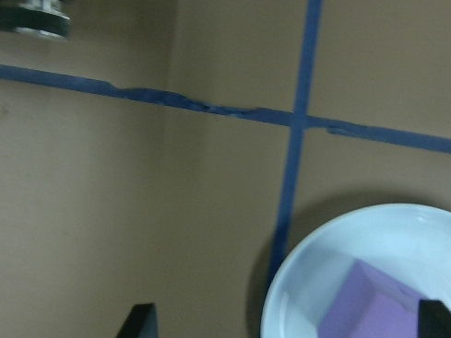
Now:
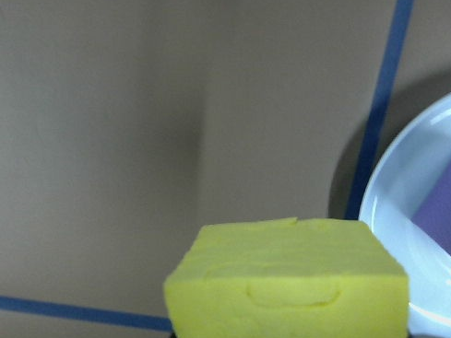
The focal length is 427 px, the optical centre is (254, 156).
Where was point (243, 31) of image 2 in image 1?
[167, 165]
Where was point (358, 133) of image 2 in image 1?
[263, 245]
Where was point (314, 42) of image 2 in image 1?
[223, 173]
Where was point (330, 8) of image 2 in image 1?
[235, 147]
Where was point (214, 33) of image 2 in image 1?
[145, 167]
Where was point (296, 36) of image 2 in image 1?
[209, 169]
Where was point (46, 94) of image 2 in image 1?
[20, 212]
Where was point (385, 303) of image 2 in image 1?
moved
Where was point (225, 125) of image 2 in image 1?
[155, 238]
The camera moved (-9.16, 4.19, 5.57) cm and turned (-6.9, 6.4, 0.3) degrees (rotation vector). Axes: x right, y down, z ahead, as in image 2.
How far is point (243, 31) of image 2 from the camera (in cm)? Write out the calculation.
Same point in image 1: (167, 165)
Lens distortion: small
Without the rotation = (167, 165) rotated by (6.9, -6.4, -0.3) degrees = (115, 113)
Shift in x = 115 - 243 = -128 px
Pixels from centre = 115 - 254 = -139 px
Depth = (focal length * move right - pixels from centre * move ahead) / shift = (427 * (-9.16) - (-139) * 5.57) / (-128) = (-3911.32 - (-774.23)) / (-128) = -3137.09 / (-128) = 24.5 cm
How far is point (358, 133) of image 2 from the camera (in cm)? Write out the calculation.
Same point in image 1: (263, 245)
Lens distortion: small
Without the rotation = (263, 245) rotated by (6.9, -6.4, -0.3) degrees = (216, 193)
Shift in x = 216 - 358 = -142 px
Pixels from centre = 216 - 254 = -38 px
Depth = (focal length * move right - pixels from centre * move ahead) / shift = (427 * (-9.16) - (-38) * 5.57) / (-142) = (-3911.32 - (-211.66)) / (-142) = -3699.66 / (-142) = 26.1 cm
